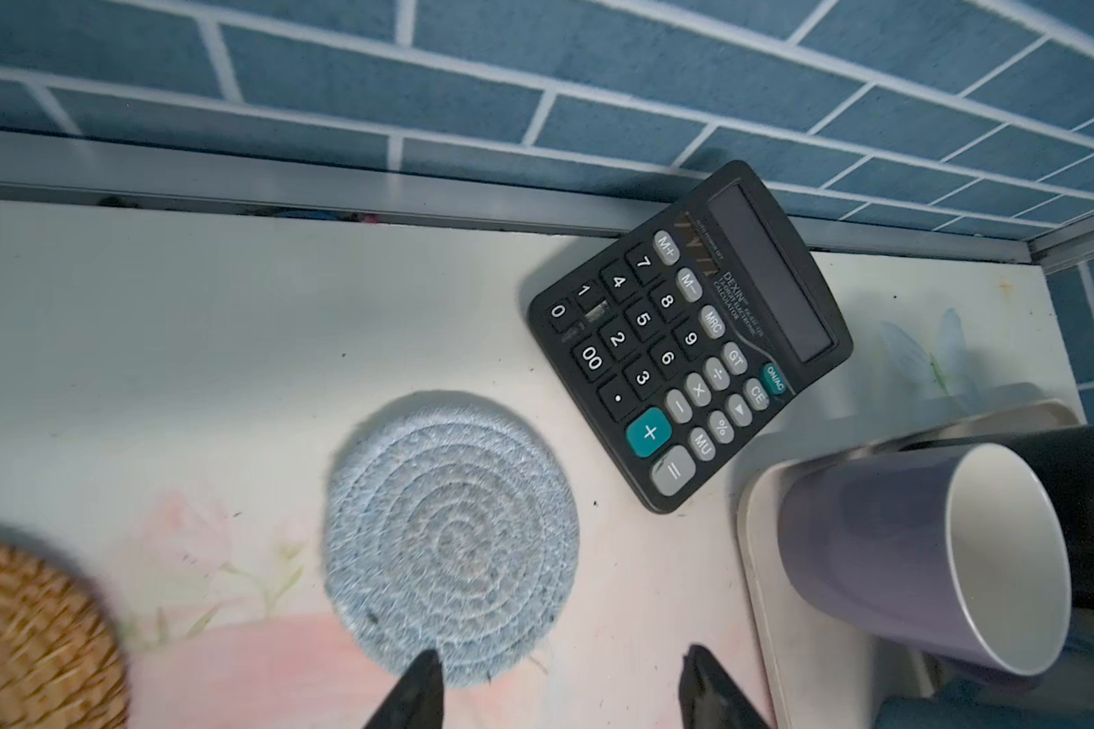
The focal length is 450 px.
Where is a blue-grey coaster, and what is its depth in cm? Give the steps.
Position in the image: (452, 512)
Opposite edges: (324, 544), (578, 544)
Apparent span = 578 - 324 = 254 px
Actual span ≈ 10.6 cm
Distance from the camera = focal length × actual span / apparent span = 450 × 10.6 / 254 = 18.8 cm
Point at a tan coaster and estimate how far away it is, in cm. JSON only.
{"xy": [24, 656], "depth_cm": 13.9}
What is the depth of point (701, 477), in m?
0.232
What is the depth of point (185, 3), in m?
0.145
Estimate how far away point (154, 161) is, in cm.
19.0
